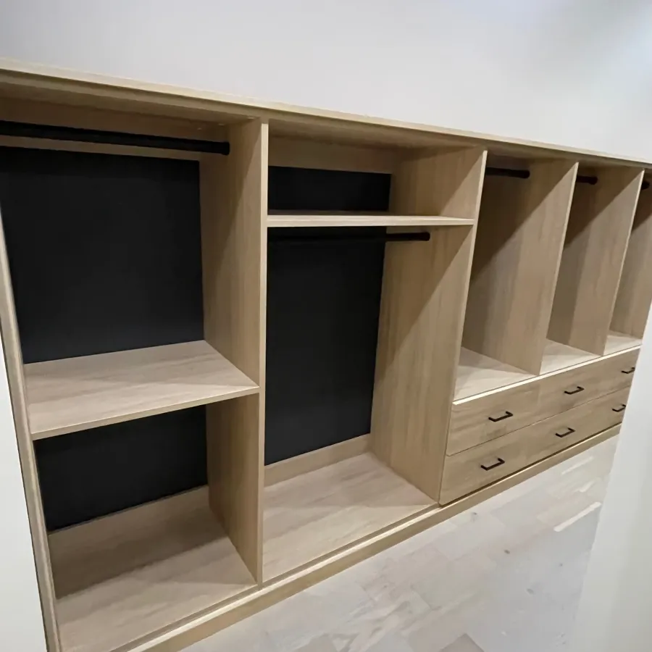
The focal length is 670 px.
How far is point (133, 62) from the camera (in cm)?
285.1
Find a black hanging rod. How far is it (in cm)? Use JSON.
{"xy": [343, 237], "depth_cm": 327.7}
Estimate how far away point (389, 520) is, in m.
3.594
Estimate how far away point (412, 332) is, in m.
3.727
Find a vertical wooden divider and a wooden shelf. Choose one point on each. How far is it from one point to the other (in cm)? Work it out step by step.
Vertical wooden divider: at (237, 327), depth ≈ 295.4 cm
Wooden shelf: at (127, 386), depth ≈ 281.3 cm
Difference across the image ≈ 50.6 cm
Depth difference = 295.4 - 281.3 = 14.1 cm
Straight-line distance = √(difference across the image² + depth difference²) = √(50.6² + 14.1²) = 52.5 cm
